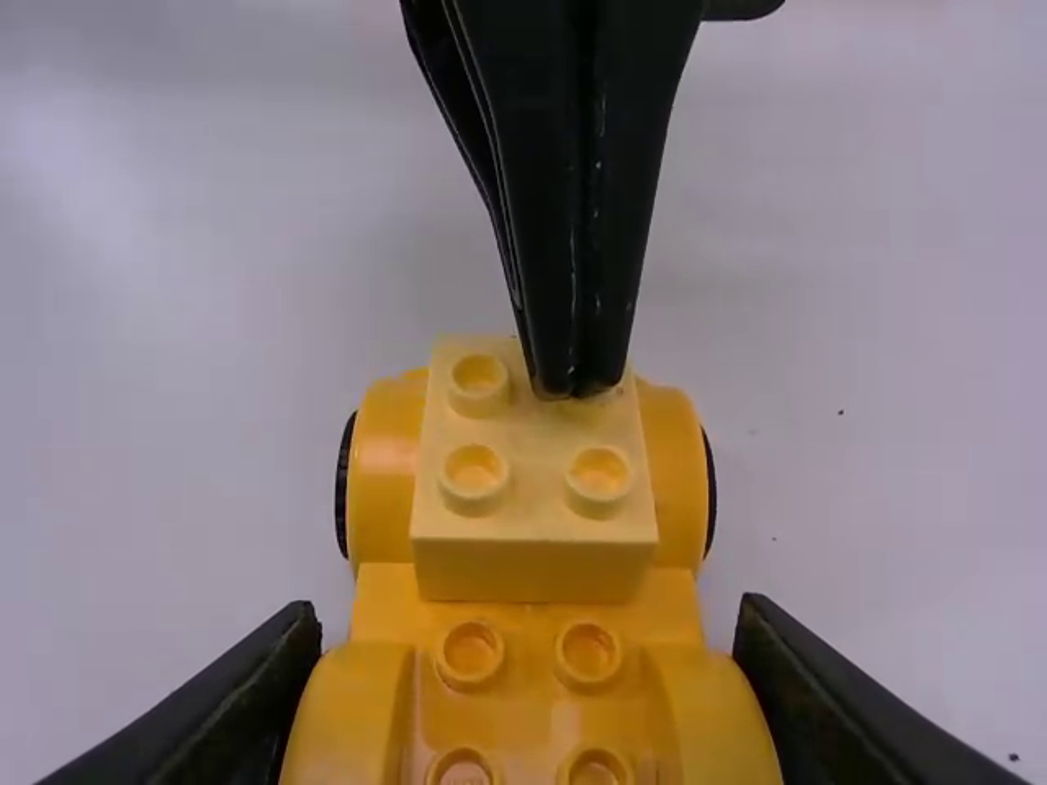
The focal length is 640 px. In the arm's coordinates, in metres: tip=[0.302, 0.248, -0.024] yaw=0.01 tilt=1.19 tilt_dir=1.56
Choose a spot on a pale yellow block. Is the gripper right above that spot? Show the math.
Pale yellow block: at (532, 565)
Going straight down, the gripper lands at: (530, 635)
Gap right in the image: about -0.001 m
Gap up in the image: about 0.004 m
Image right, in the arm's axes = (cos(yaw), sin(yaw)) = (cos(0.01), sin(0.01)) = (1.000, 0.010)
Image up, in the arm's axes = (-sin(yaw), cos(yaw)) = (-0.010, 1.000)
Move = gap right * image right + gap up * image up = -0.001 * (1.000, 0.010) + 0.004 * (-0.010, 1.000) = (-0.001, 0.004) m
Goal = tip + move = (0.302, 0.248) + (-0.001, 0.004) = (0.301, 0.252) m
Length of the move = sqrt((-0.001)^2 + 0.004^2) = 0.004 m
Lined up (within 0.02 m)? 0.004 < 0.02, so yes
